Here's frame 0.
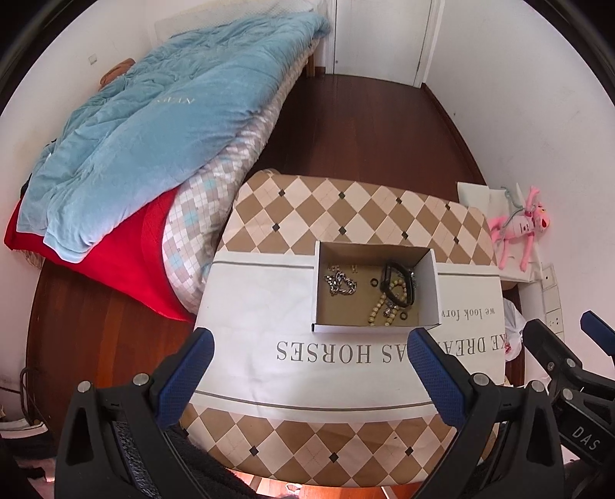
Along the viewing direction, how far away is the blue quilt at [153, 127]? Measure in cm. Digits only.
34.0
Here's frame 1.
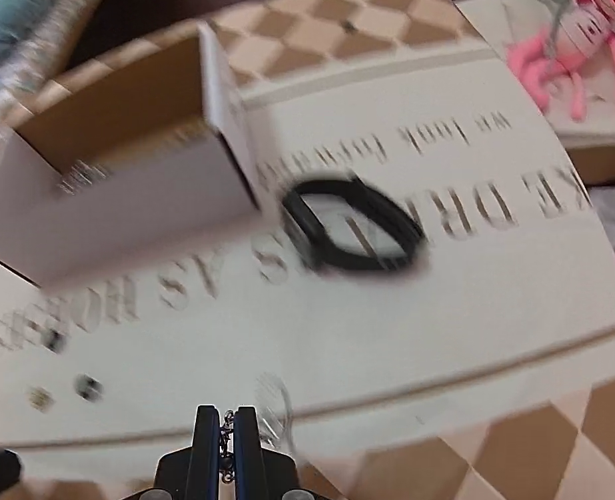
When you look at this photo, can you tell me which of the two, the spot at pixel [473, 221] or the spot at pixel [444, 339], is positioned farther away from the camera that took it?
spot at pixel [473, 221]
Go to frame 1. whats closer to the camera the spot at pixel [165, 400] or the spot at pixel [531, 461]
spot at pixel [531, 461]
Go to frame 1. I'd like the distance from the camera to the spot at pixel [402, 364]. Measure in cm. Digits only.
18.9
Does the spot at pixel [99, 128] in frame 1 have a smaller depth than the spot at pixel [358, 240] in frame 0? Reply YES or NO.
YES
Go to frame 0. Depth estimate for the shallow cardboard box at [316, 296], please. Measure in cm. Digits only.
30.4
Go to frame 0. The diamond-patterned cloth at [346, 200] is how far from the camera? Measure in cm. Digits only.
46.0
